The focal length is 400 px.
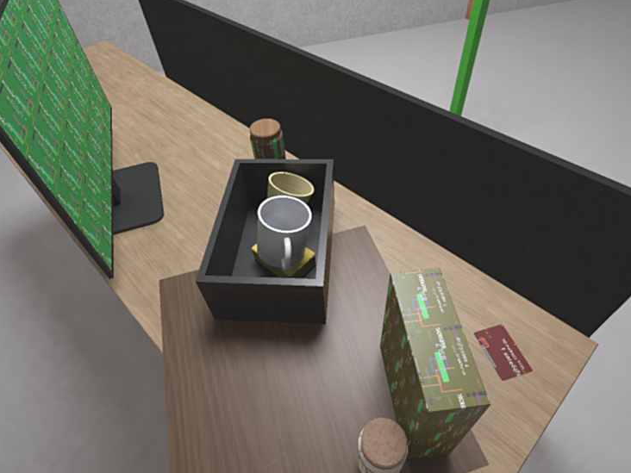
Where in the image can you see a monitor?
(58, 120)

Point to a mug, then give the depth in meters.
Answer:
(277,241), 0.670 meters

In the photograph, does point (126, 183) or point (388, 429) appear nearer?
point (388, 429)

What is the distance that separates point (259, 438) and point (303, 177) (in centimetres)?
48.5

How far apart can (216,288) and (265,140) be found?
1.116 ft

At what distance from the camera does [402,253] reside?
2.591 ft

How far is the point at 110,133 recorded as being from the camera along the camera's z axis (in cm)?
97.8

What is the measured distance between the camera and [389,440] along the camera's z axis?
1.579ft

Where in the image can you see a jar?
(382, 451)

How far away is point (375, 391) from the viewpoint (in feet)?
2.031

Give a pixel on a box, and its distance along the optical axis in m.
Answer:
(429, 364), 0.427 m

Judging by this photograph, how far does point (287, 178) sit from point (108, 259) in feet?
1.182

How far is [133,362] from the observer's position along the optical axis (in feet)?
4.739

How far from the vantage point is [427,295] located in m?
0.483

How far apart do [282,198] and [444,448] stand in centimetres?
45.5

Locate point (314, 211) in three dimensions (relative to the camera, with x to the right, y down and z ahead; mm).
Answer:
(-3, -54, 874)

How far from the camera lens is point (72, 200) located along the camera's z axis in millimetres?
625

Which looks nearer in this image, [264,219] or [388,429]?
[388,429]

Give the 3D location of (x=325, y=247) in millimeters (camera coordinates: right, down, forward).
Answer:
(16, 18, 656)

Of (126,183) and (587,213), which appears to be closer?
(587,213)

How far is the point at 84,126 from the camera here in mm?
795
